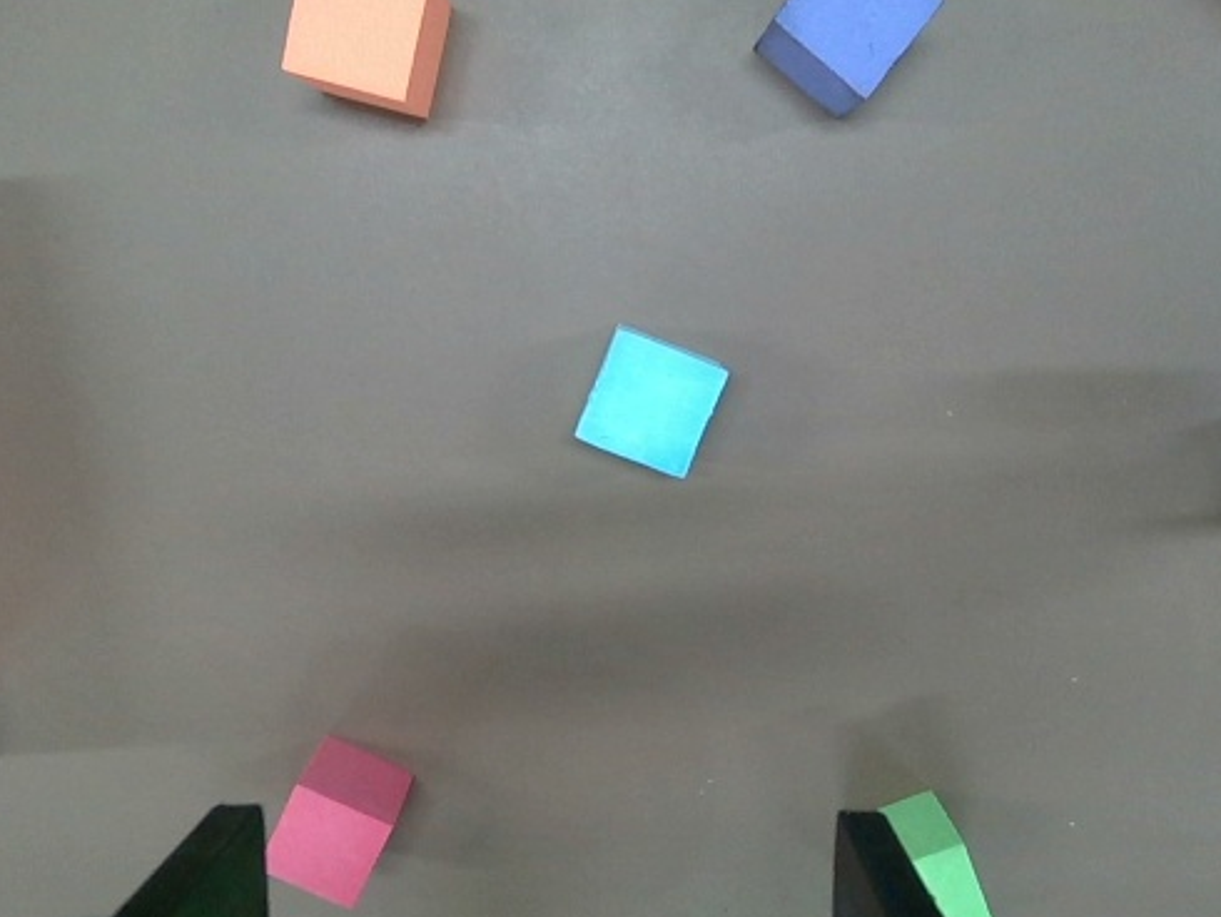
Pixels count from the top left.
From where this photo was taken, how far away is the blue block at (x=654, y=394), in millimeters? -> 489 mm.
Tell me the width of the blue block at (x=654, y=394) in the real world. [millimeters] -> 59 mm.
